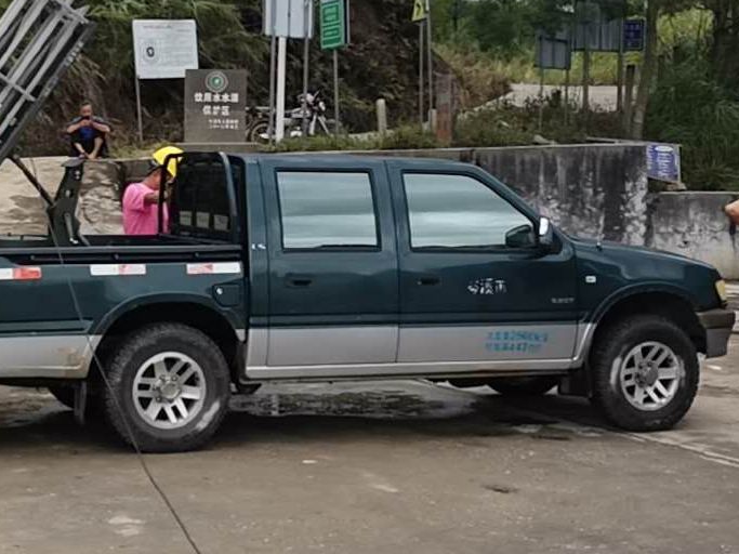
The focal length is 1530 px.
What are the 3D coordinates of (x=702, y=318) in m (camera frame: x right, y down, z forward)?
(2.18, 0.27, 10.01)

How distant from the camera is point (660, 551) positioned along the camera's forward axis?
23.0 ft

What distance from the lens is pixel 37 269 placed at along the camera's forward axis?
336 inches

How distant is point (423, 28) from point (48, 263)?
1808 centimetres

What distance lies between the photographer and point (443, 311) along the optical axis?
9.32 meters

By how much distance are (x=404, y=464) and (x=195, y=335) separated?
1.41 meters

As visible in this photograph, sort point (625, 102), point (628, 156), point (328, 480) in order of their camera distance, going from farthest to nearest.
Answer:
point (625, 102) > point (628, 156) > point (328, 480)

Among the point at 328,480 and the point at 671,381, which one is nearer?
the point at 328,480

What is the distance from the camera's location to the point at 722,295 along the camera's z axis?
33.2ft

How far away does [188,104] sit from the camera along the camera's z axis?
21.3 m

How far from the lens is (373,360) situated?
924cm

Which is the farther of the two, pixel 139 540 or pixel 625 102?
pixel 625 102

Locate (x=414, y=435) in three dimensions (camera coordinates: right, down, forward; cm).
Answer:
(29, 101, 981)

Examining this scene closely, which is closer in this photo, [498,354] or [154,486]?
[154,486]

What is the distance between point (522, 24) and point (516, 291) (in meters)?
17.6

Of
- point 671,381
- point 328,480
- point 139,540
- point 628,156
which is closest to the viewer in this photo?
point 139,540

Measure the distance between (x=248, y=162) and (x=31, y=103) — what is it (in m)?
1.32

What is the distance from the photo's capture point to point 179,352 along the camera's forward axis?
882 centimetres

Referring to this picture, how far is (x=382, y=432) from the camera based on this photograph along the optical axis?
992 centimetres

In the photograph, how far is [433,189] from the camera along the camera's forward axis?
31.0ft

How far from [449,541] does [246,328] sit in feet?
7.66

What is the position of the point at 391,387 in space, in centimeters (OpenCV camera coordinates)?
(17, 86, 1190)

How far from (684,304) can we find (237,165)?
3093mm
